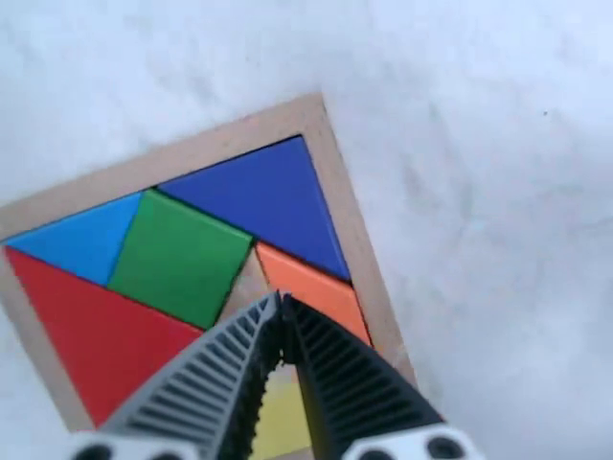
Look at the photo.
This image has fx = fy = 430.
ok so pixel (518, 422) and pixel (200, 25), which one is further away from the camera in this shot
Answer: pixel (518, 422)
How far is the square wooden tray seen at (337, 181) to pixel (415, 191), in millimeters? Just the number.
Answer: 26
What's the distance to pixel (102, 213) from the camera position, in millimeters? Just the number.
Answer: 134
In this image, is pixel (415, 191) over 200 mm away from the camera? Yes or no?
Answer: No.
So how far away from us is pixel (377, 15) in this picture, in millimeters? Just the number.
Answer: 129
Find the depth of the square wooden tray seen at (337, 181). Give it in millimeters. Just the number.
Answer: 138
Tell me how far into the scene pixel (55, 85) sits, measured from the camera. Give it in millimeters. Just the number.
Answer: 132
Give the depth of pixel (425, 260) relative to the camera. Give it in millimeters. Just the number.
Answer: 145
